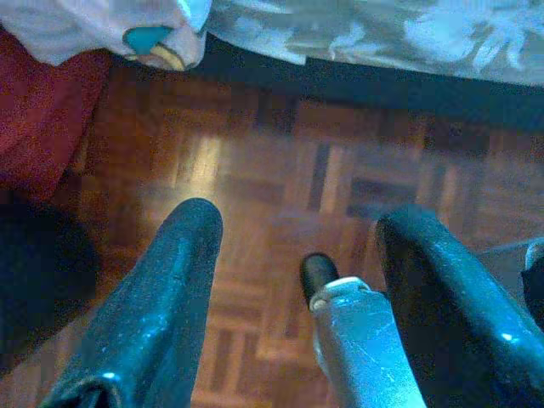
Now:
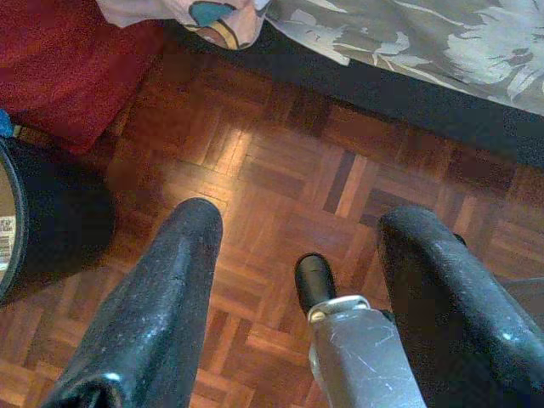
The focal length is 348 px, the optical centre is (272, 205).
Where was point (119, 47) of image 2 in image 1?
[60, 83]
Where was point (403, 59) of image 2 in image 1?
[360, 50]
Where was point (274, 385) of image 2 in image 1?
[292, 392]
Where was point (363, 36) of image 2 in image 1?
[315, 33]
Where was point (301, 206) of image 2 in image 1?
[285, 210]
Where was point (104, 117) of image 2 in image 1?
[62, 158]
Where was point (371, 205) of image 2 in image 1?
[356, 195]
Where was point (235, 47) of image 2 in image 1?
[182, 68]
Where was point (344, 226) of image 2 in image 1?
[332, 222]
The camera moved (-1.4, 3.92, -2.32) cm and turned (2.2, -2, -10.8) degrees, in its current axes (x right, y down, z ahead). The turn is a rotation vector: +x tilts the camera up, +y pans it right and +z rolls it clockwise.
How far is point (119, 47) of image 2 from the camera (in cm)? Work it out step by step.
Same point in image 1: (60, 83)
Lens distortion: small
Corrected for the turn = (60, 83) rotated by (-2.2, 2, 10.8) degrees = (103, 65)
Shift in y = 65 - 47 = 18 px
Pixels from centre = 65 - 205 = -140 px
Depth = (focal length · move down - pixels from centre · move ahead) / shift = (348 · 3.92 - (-140) · (-2.32)) / 18 = (1364.16 - 324.8) / 18 = 1039.36 / 18 = 57.7 cm
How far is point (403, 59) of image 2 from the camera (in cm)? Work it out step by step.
Same point in image 1: (360, 50)
Lens distortion: small
Corrected for the turn = (360, 50) rotated by (-2.2, 2, 10.8) degrees = (398, 84)
Shift in y = 84 - 59 = 25 px
Pixels from centre = 84 - 205 = -121 px
Depth = (focal length · move down - pixels from centre · move ahead) / shift = (348 · 3.92 - (-121) · (-2.32)) / 25 = (1364.16 - 280.72) / 25 = 1083.44 / 25 = 43.3 cm
